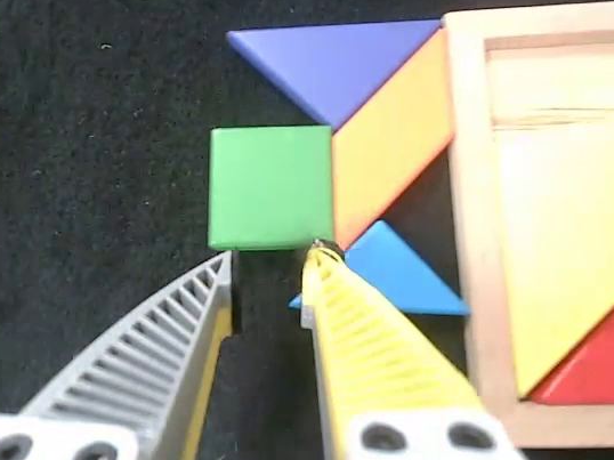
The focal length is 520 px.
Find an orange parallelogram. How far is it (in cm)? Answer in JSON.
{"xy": [390, 145], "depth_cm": 14.9}
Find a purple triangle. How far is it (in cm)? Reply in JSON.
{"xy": [334, 64], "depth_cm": 15.5}
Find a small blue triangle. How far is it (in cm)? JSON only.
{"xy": [395, 269], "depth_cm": 14.2}
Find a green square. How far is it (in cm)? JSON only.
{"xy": [268, 186], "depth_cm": 14.6}
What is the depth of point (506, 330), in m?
0.135
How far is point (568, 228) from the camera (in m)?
0.141
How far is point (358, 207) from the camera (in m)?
0.146
